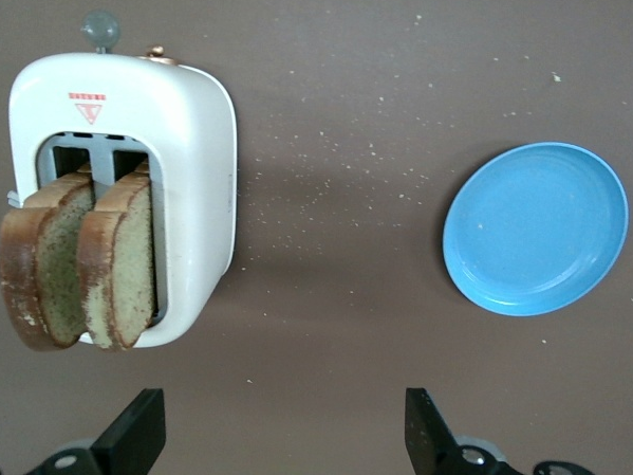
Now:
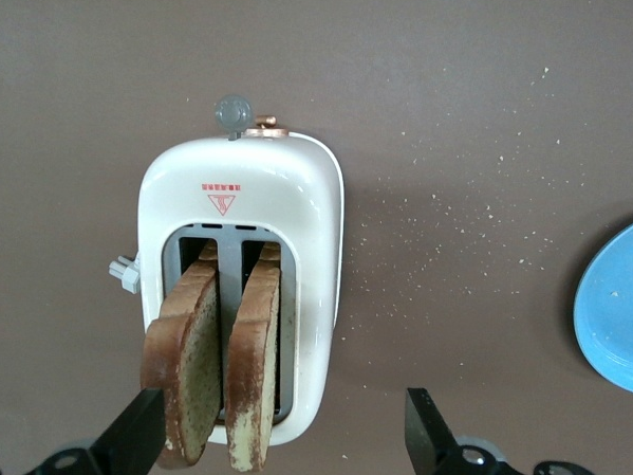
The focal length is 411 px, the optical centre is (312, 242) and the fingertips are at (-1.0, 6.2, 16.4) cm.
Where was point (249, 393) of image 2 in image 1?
[98, 268]
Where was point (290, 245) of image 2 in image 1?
[156, 154]
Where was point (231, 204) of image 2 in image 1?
[99, 114]
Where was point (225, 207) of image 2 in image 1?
[93, 117]
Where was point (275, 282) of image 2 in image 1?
[140, 186]
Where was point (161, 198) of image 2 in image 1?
[30, 106]
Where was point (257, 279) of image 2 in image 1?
[123, 183]
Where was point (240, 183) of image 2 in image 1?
[105, 93]
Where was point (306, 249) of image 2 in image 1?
[172, 157]
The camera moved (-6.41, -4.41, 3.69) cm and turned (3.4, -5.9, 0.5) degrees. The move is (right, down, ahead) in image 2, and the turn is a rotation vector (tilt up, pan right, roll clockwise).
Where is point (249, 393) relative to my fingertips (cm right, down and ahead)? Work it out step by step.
Same point in image 1: (98, 268)
Lens distortion: small
With the camera's turn undone = (98, 268) rotated by (-3.4, 5.9, -0.5) degrees = (149, 292)
Parallax in y = 292 - 393 = -101 px
Pixels from centre = 292 - 242 = 50 px
Depth = (focal length × move down - pixels from centre × move ahead) / parallax = (411 × (-4.41) - 50 × 3.69) / (-101) = (-1812.51 - 184.5) / (-101) = -1997.01 / (-101) = 19.8 cm
Right of the camera = (x - centre x) × depth / focal length = (249 - 312) × 19.8 / 411 = -3.0 cm
Down from the camera = (y - centre y) × depth / focal length = (393 - 242) × 19.8 / 411 = 7.3 cm
From the fingertips = (right, down, depth) - fingertips = (-3.0, 7.3, 19.8) - (-1.0, 6.2, 16.4) = (-2.0, 1.1, 3.4) cm
Between the fingers? no
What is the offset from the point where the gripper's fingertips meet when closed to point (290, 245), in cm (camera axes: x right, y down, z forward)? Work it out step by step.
Same point in image 1: (156, 154)
Lens distortion: small
With the camera's turn undone = (156, 154) rotated by (-3.4, 5.9, -0.5) degrees = (204, 183)
Parallax in x = 204 - 290 = -86 px
Pixels from centre = 204 - 312 = -108 px
Depth = (focal length × move right - pixels from centre × move ahead) / parallax = (411 × (-6.41) - (-108) × 3.69) / (-86) = (-2634.51 - (-398.52)) / (-86) = -2235.99 / (-86) = 26.0 cm
Right of the camera = (x - centre x) × depth / focal length = (290 - 312) × 26.0 / 411 = -1.4 cm
Down from the camera = (y - centre y) × depth / focal length = (245 - 242) × 26.0 / 411 = 0.2 cm
From the fingertips = (right, down, depth) - fingertips = (-1.4, 0.2, 26.0) - (-1.0, 6.2, 16.4) = (-0.4, -6.0, 9.6) cm
Between the fingers? no
